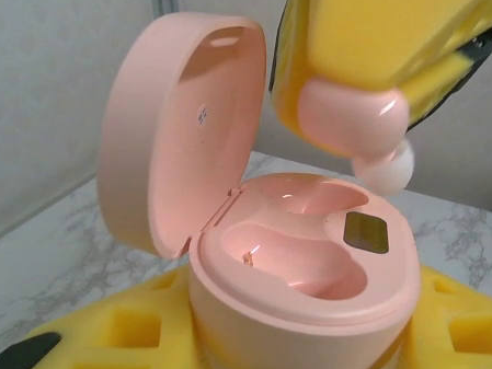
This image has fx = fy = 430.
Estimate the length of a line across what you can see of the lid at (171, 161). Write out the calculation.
True size ≈ 3.6 cm
Endpoints: (151, 250), (205, 15)
Size in pixels = √((205 − 151)² + (250 − 15)²) = 241 px
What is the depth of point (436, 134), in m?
0.72
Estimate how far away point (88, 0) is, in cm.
65.0
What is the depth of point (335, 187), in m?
0.10
